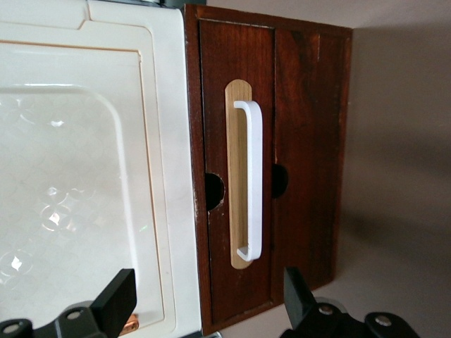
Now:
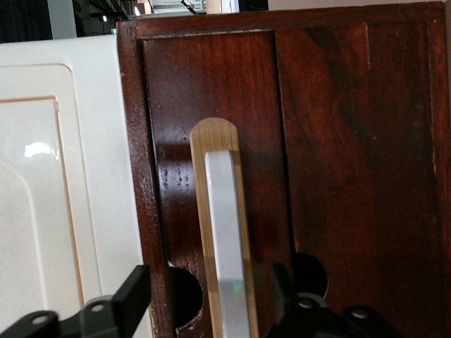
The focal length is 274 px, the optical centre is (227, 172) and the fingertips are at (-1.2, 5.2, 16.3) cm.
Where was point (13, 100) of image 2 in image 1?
[108, 49]
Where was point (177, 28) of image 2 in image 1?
[222, 16]
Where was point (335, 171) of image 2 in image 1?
[297, 118]
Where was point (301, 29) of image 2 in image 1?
[288, 31]
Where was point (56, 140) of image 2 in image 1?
[138, 83]
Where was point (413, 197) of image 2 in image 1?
[329, 135]
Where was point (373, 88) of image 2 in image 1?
[318, 72]
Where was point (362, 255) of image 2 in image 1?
[305, 166]
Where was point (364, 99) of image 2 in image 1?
[314, 79]
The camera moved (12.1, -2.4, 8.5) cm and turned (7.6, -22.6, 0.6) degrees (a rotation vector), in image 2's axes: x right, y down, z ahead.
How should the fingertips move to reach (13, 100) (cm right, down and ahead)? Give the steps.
In image 1: (108, 49)
Lens distortion: small
Without the rotation = (108, 49) rotated by (-7.6, 22.6, -0.6) degrees = (225, 99)
Disparity in x = 225 - 13 = 212 px
Pixels from centre = 225 - 227 = -2 px
Depth = (focal length × move right - pixels from centre × move ahead) / disparity = (274 × 12.1 - (-2) × 8.5) / 212 = (3315.4 - (-17)) / 212 = 3332.4 / 212 = 15.7 cm
Right of the camera ≈ -12.4 cm
Down from the camera ≈ -4.2 cm
From the fingertips = (right, down, depth) - fingertips = (-12.4, -4.2, 15.7) - (-1.2, 5.2, 16.3) = (-11.2, -9.4, -0.6) cm
Between the fingers? no
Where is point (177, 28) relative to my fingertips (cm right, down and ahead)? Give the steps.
In image 1: (222, 16)
Lens distortion: small
Without the rotation = (222, 16) rotated by (-7.6, 22.6, -0.6) degrees = (330, 52)
Disparity in x = 330 - 177 = 153 px
Pixels from centre = 330 - 227 = 103 px
Depth = (focal length × move right - pixels from centre × move ahead) / disparity = (274 × 12.1 - 103 × 8.5) / 153 = (3315.4 - 875.5) / 153 = 2439.9 / 153 = 15.9 cm
Right of the camera = (x - centre x) × depth / focal length = (177 - 227) × 15.9 / 274 = -2.9 cm
Down from the camera = (y - centre y) × depth / focal length = (28 - 172) × 15.9 / 274 = -8.4 cm
From the fingertips = (right, down, depth) - fingertips = (-2.9, -8.4, 15.9) - (-1.2, 5.2, 16.3) = (-1.7, -13.6, -0.4) cm
Between the fingers? no
